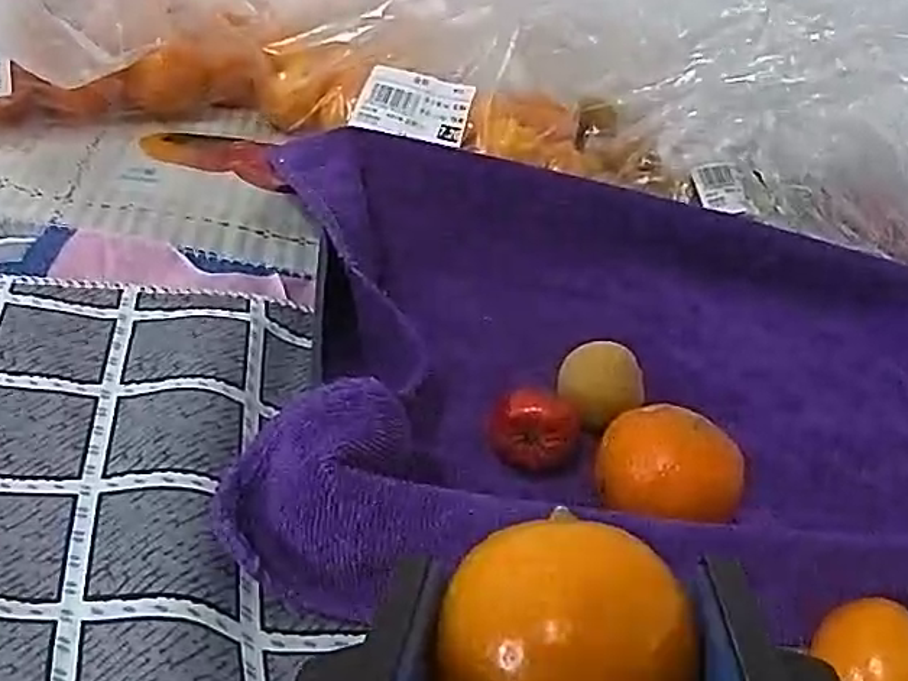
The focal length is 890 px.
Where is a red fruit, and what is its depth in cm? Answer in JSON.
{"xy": [535, 430], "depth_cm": 24.0}
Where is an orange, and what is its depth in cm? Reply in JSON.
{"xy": [567, 645], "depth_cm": 9.6}
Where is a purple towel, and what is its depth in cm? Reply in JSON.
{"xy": [840, 363], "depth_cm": 37.2}
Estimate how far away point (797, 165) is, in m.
0.430
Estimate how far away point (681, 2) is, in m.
0.440
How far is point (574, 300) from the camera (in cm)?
34.5
